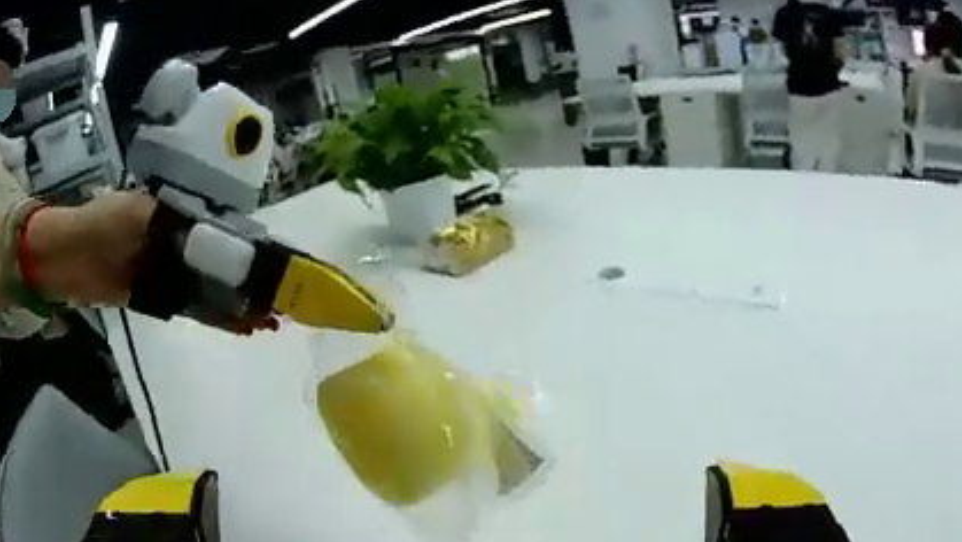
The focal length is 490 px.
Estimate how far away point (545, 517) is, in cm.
32.3
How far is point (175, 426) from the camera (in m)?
0.540
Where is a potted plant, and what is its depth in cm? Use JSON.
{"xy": [414, 143], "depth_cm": 89.4}
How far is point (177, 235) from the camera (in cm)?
20.5
